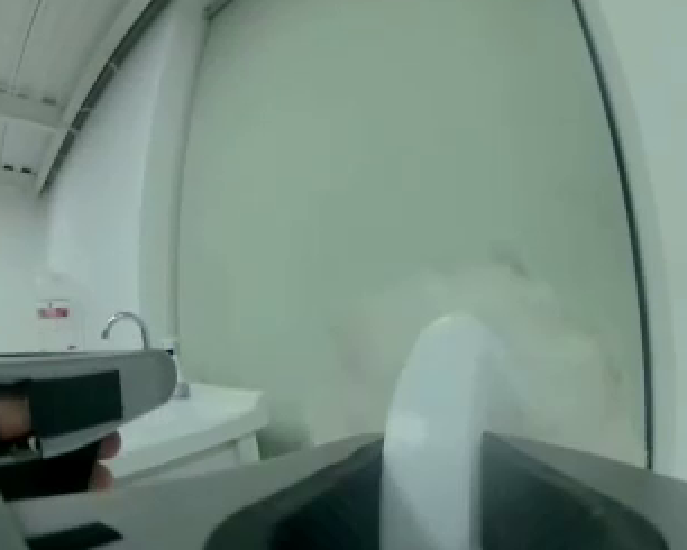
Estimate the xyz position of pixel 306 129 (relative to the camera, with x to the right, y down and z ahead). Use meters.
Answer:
(-0.119, -0.408, 0.948)

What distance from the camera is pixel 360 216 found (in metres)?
0.829

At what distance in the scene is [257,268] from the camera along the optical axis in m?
1.004

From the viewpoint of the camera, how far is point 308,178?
36.30 inches

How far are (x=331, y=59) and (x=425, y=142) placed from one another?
0.460 meters

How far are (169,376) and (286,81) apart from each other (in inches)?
42.53

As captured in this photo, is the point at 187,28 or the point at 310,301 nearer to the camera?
the point at 310,301

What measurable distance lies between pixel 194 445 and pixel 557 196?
2.922 feet

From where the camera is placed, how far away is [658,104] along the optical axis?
0.332m

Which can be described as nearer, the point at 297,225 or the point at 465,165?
the point at 465,165

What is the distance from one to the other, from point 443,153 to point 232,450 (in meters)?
0.820

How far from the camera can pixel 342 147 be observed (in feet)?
2.897

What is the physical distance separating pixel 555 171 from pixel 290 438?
0.932 meters

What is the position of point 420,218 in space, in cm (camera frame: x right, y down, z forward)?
(16.8, -12.6, 73.8)

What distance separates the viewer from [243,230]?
3.468ft

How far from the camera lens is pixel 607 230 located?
507 mm

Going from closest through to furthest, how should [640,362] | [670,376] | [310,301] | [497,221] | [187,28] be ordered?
[670,376] < [640,362] < [497,221] < [310,301] < [187,28]

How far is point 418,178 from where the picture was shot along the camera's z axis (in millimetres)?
748

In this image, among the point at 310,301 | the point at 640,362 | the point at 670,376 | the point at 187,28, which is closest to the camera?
the point at 670,376

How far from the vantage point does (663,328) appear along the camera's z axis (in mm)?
341

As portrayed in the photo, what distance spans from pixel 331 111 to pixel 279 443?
3.037 feet

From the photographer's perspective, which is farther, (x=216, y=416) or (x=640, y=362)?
(x=216, y=416)

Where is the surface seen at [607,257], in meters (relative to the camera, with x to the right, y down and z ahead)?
(0.486, -0.032, 0.505)
